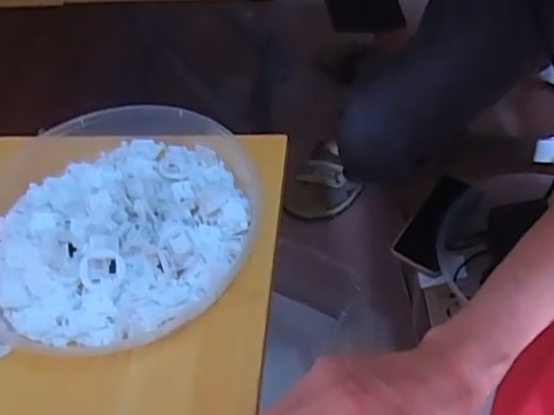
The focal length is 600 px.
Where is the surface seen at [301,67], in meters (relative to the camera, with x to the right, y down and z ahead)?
(0.066, -0.361, 1.553)

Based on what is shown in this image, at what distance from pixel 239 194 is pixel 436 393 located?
0.879ft

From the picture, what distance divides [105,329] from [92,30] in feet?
3.330

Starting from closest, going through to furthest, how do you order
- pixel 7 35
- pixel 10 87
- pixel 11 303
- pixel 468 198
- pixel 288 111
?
pixel 11 303
pixel 468 198
pixel 7 35
pixel 10 87
pixel 288 111

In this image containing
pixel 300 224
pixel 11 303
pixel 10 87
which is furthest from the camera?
pixel 10 87

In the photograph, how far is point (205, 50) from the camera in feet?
4.666

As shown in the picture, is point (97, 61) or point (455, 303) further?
point (97, 61)

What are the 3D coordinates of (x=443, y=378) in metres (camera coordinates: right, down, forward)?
(0.084, 0.087, 0.293)

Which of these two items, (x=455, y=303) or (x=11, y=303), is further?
(x=455, y=303)

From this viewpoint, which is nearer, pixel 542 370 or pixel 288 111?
pixel 542 370

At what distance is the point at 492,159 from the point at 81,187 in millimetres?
749

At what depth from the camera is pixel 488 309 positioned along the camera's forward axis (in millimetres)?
327

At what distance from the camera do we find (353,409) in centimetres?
27.2

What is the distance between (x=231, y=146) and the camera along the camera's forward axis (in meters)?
0.542

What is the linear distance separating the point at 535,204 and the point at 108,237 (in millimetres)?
574

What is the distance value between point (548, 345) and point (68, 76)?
4.433 ft

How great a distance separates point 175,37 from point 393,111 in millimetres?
788

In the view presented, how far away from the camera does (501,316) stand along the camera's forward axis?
320 millimetres

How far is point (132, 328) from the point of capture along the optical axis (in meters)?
0.433

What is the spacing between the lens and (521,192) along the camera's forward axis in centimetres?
78.5

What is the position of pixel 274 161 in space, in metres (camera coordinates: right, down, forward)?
(-0.002, -0.041, 0.535)

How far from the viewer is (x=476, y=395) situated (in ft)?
0.957

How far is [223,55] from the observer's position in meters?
1.446
